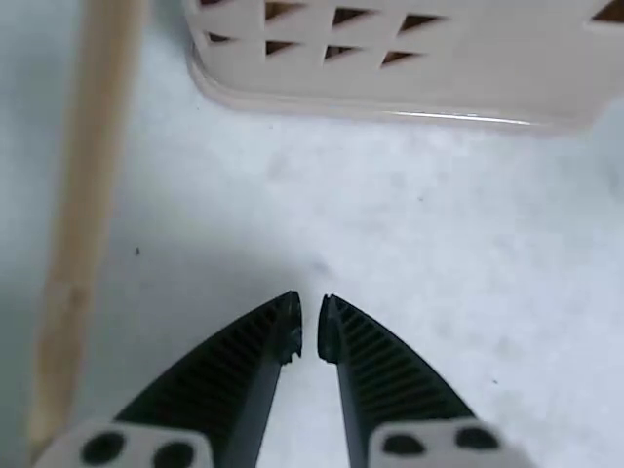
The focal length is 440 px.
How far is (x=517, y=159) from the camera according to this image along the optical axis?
0.183 metres

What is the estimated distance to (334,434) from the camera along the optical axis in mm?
158

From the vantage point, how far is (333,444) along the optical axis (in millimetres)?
158
